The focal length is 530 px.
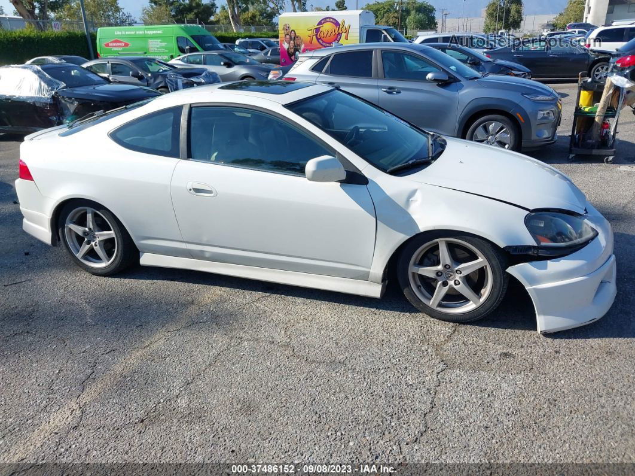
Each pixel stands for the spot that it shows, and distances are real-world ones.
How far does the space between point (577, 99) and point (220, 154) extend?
19.5 ft

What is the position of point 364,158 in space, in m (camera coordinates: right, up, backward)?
(0.31, 0.53, -3.57)

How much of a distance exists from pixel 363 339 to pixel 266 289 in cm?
103

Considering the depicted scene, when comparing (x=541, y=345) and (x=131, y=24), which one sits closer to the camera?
(x=541, y=345)

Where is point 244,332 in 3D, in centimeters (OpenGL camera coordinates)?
(-48, -63, -354)

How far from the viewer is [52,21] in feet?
96.5

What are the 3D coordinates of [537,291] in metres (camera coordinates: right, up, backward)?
(1.31, -0.32, -3.18)

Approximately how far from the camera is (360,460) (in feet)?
8.11

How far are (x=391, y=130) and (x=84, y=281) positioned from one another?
9.17 feet

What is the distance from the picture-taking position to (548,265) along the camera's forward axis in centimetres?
316

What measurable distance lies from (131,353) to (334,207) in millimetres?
1590

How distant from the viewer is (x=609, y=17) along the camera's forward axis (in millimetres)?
57656

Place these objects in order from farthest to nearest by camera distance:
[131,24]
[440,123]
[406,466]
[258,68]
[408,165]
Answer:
[131,24] → [258,68] → [440,123] → [408,165] → [406,466]

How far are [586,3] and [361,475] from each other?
2918 inches

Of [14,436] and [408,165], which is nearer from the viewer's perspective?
[14,436]

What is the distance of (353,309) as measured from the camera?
378cm

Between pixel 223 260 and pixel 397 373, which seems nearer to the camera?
pixel 397 373

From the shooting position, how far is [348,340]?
3.40 metres

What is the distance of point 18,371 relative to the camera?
10.7 feet

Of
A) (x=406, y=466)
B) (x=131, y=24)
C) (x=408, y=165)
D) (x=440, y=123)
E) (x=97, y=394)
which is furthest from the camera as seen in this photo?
(x=131, y=24)

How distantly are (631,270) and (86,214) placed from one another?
14.1 ft

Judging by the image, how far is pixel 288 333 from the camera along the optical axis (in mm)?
3512

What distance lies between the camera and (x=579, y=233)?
129 inches
